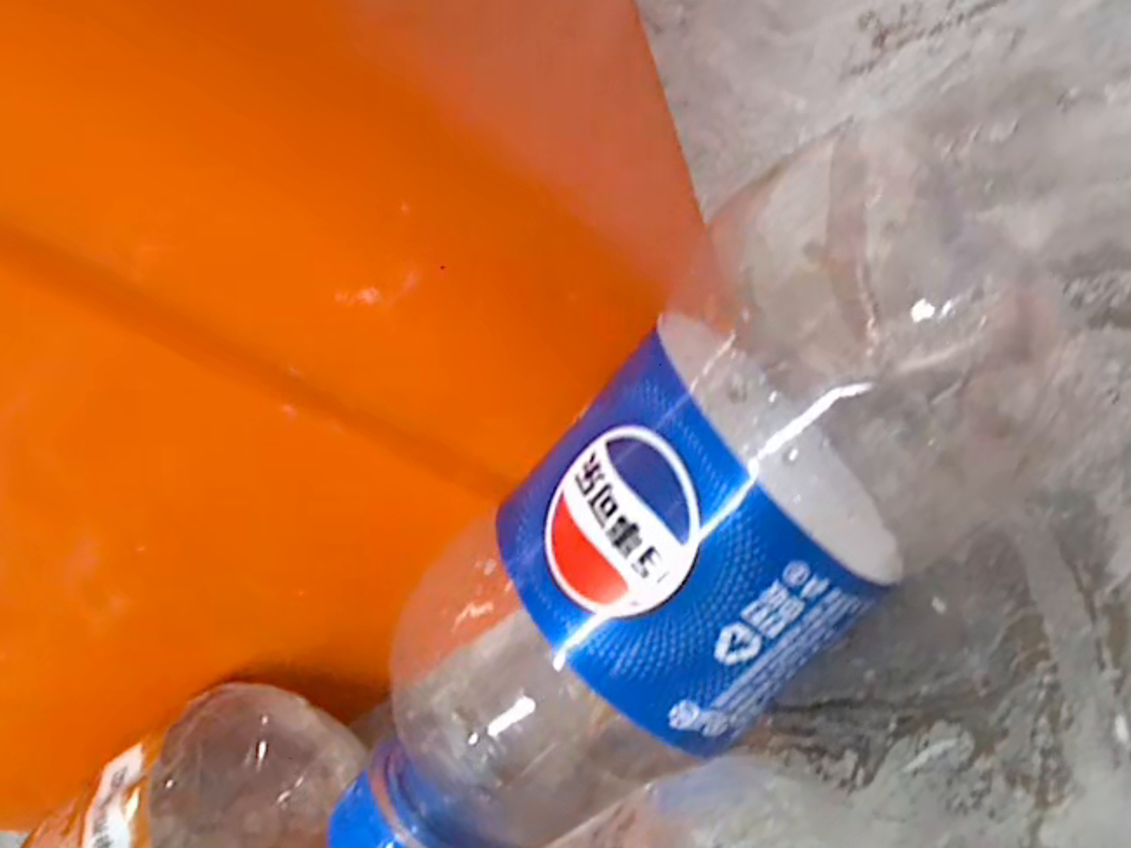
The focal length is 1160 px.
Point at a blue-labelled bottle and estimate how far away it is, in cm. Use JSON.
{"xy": [816, 429], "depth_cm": 16.5}
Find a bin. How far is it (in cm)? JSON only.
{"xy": [155, 218], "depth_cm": 15.4}
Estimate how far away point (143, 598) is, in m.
0.221
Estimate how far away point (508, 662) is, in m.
0.190
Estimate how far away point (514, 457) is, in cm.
21.8
